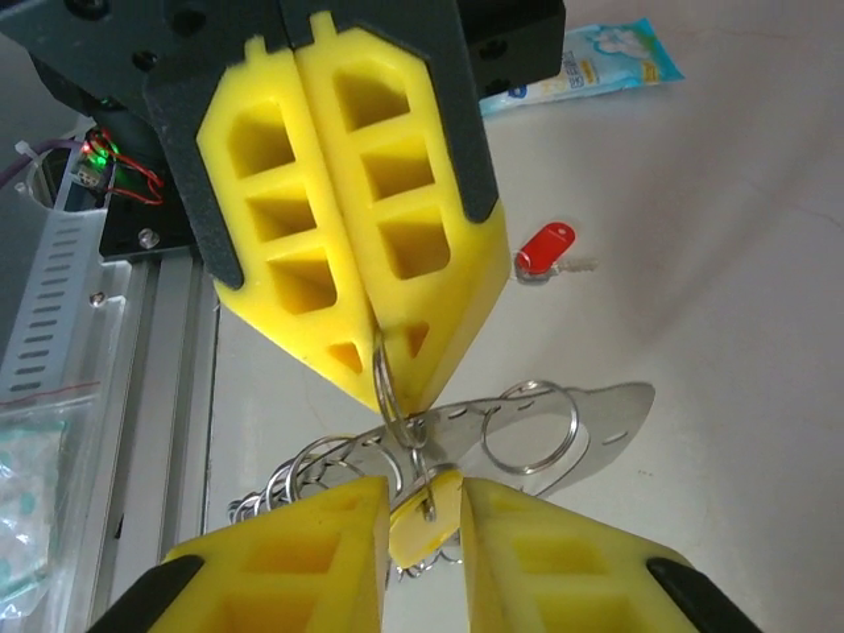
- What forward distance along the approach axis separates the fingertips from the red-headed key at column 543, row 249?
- 25.1 centimetres.
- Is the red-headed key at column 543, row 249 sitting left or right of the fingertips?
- Right.
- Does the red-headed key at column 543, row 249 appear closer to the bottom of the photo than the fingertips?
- No.
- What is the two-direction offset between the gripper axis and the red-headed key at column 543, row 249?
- Right: 7.7 centimetres and down: 4.0 centimetres.
